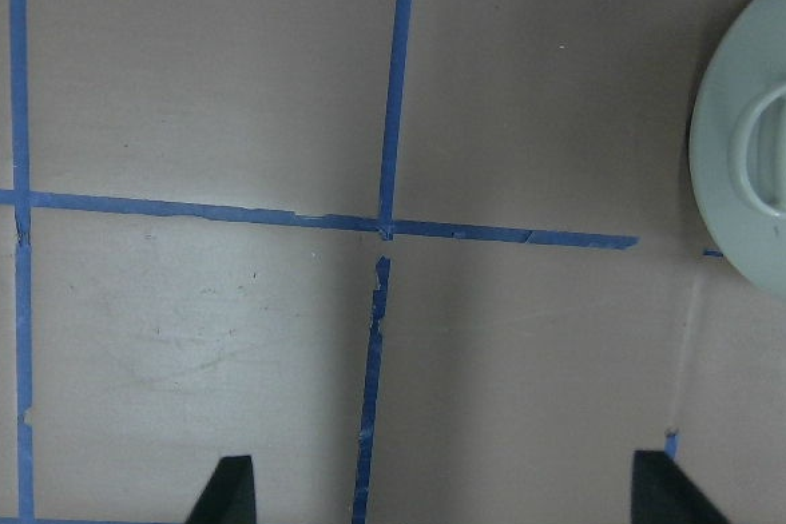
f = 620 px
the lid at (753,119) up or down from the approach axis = up
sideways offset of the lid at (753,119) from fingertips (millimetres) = right 173
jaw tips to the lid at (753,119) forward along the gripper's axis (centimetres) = 17.3
